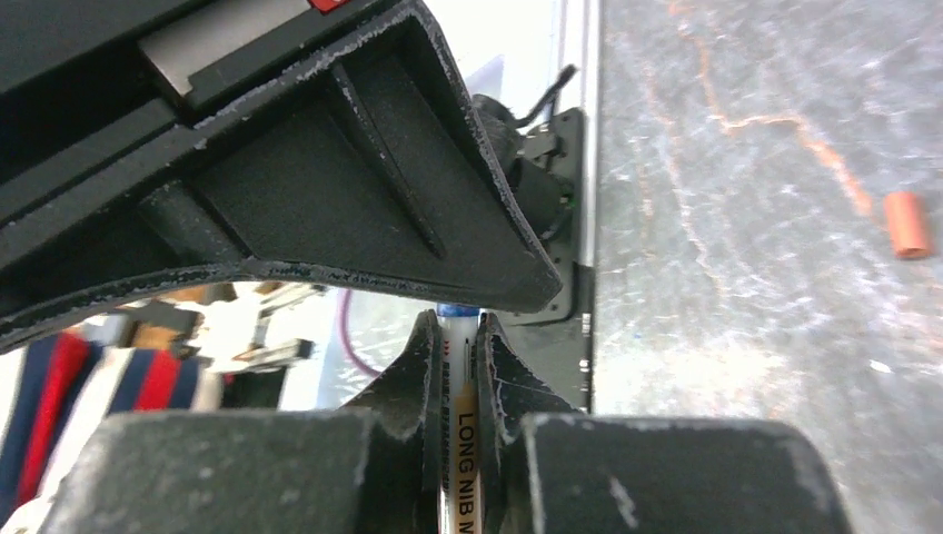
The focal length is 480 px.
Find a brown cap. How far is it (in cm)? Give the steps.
Location: (912, 245)
Edges: (898, 191), (915, 258)
Size in pixels = sqrt((915 - 898)^2 + (258 - 191)^2) = 69 px
True size: about 3.2 cm
Depth = focal length * true size / size in pixels = 480 * 3.2 / 69 = 22.3 cm
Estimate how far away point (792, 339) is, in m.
0.249
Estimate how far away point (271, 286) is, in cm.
93.7
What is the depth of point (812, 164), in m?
0.266
